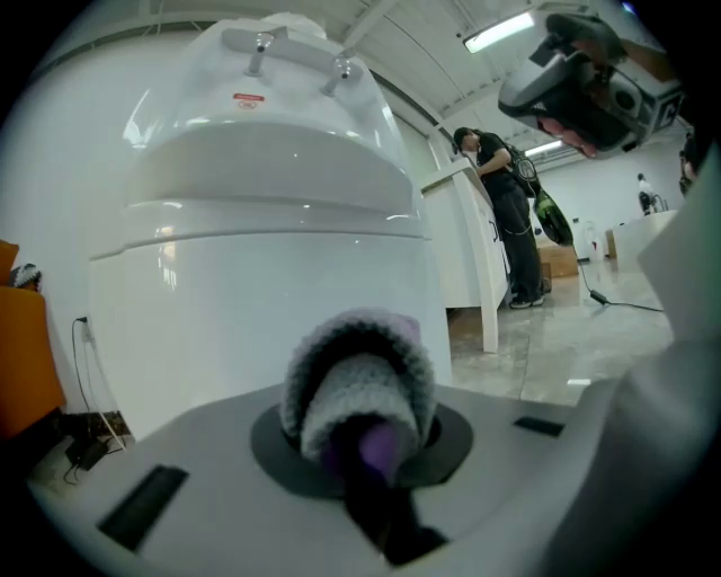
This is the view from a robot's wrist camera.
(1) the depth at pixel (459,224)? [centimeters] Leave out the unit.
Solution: 62.5
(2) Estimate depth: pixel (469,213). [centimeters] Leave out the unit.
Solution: 56.7
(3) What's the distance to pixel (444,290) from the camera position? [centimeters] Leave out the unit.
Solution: 72.8
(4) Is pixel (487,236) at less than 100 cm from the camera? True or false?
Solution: True
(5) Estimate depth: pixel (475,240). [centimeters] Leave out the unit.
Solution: 56.8
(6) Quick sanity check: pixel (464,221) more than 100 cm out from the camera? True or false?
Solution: False
